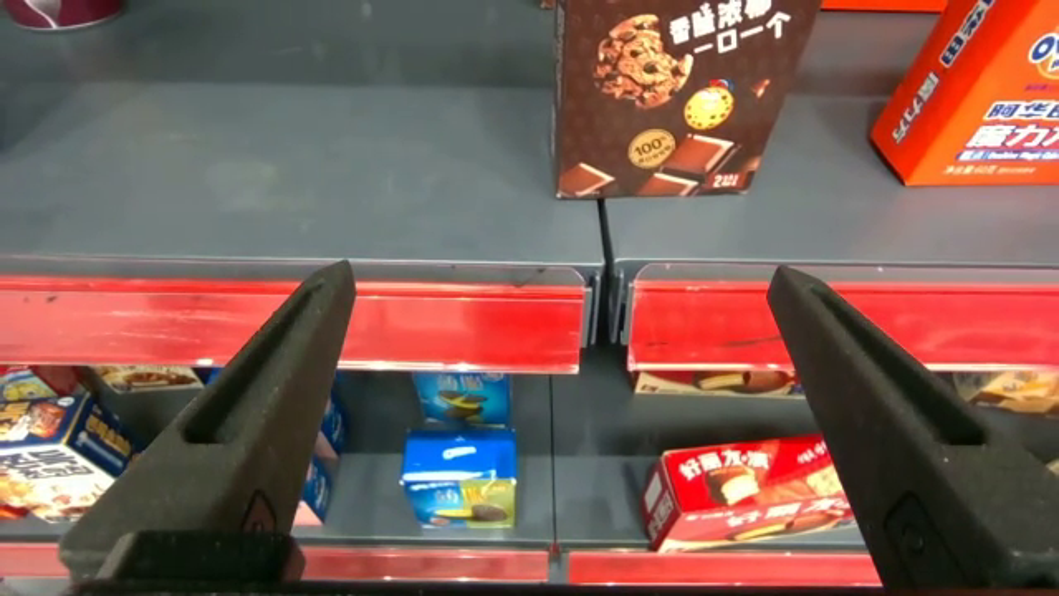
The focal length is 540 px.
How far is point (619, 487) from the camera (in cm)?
58.4
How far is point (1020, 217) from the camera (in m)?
0.240
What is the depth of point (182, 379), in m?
0.611
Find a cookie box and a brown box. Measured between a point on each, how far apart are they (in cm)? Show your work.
Cookie box: at (733, 494), depth: about 46.8 cm
Brown box: at (674, 67), depth: about 20.2 cm
Difference in the image plane: about 28.7 cm
Depth difference = 46.8 - 20.2 = 26.6 cm
Distance = sqrt(difference in the image plane^2 + depth difference^2) = sqrt(28.7^2 + 26.6^2) = 39.1 cm
